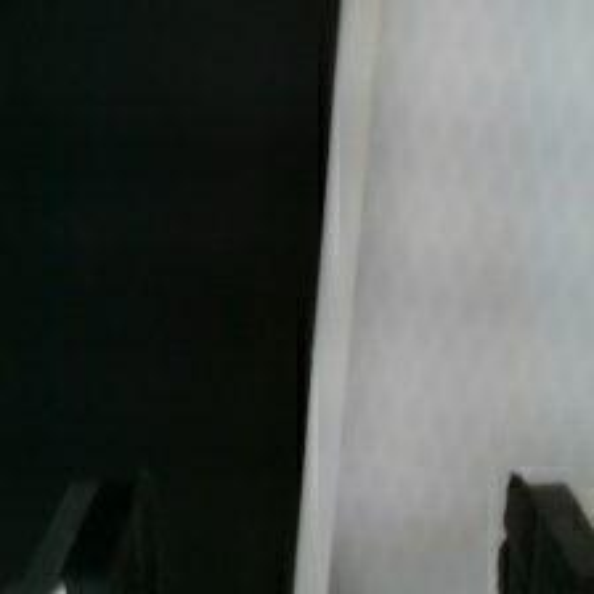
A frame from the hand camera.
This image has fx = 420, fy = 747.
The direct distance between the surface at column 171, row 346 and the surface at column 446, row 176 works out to 0.073 m.
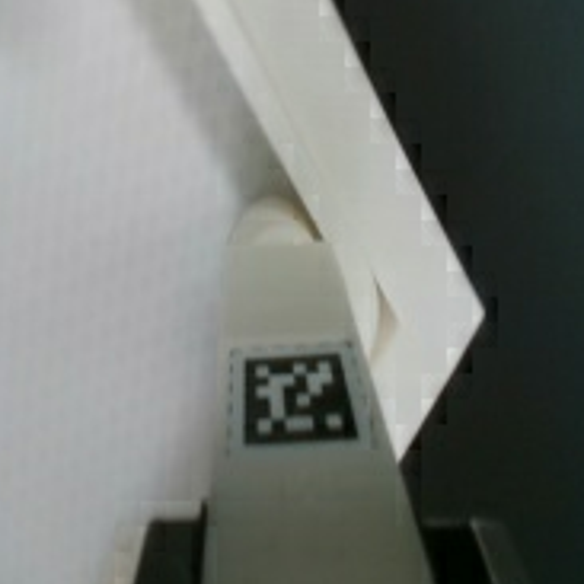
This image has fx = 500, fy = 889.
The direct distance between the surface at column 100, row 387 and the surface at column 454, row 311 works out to 0.121 m.
